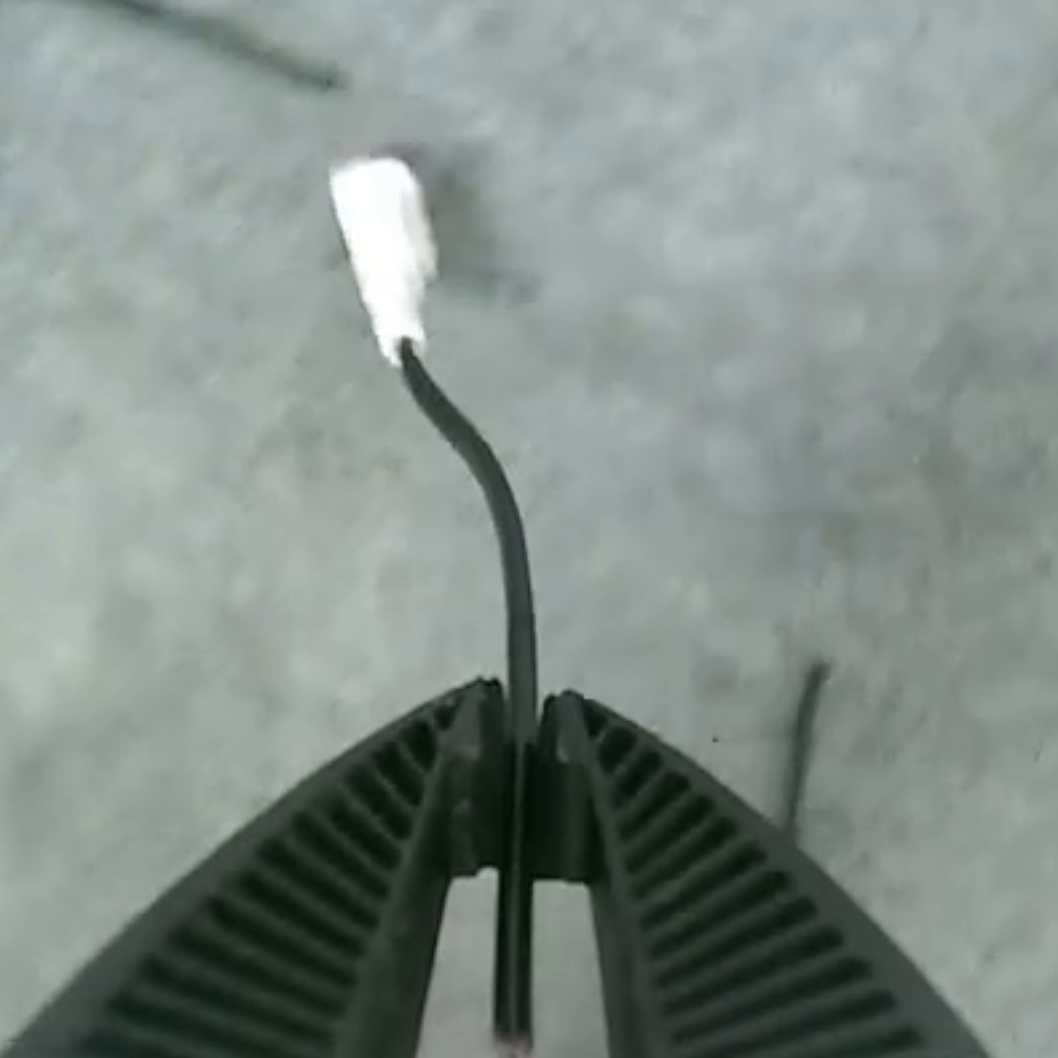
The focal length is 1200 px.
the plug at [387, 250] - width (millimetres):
18
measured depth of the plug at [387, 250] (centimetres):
22.4
